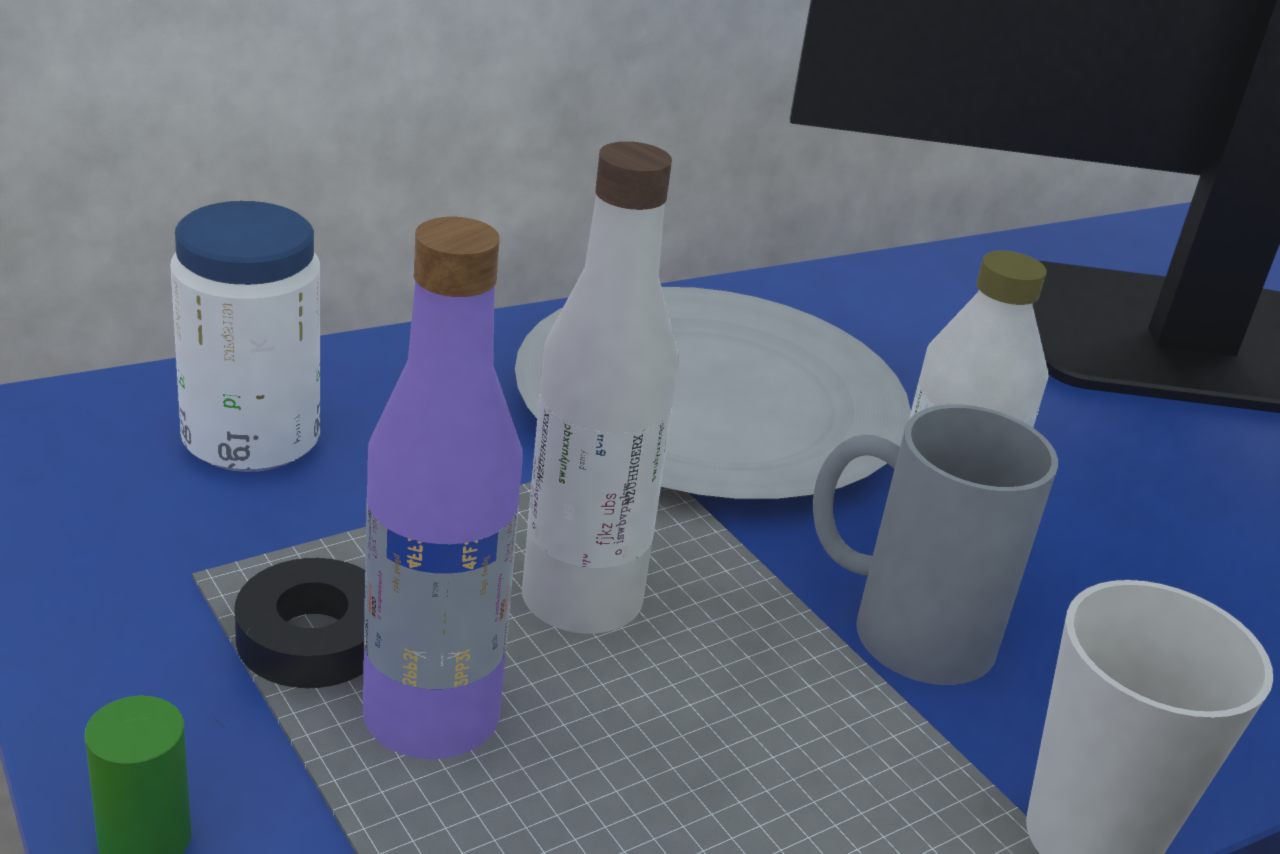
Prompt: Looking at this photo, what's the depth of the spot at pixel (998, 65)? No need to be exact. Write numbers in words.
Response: Nine hundred forty-four millimetres

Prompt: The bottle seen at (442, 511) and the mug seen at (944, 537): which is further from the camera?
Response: The mug

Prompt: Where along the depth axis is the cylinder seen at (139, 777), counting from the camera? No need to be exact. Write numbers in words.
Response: Five hundred forty-seven millimetres

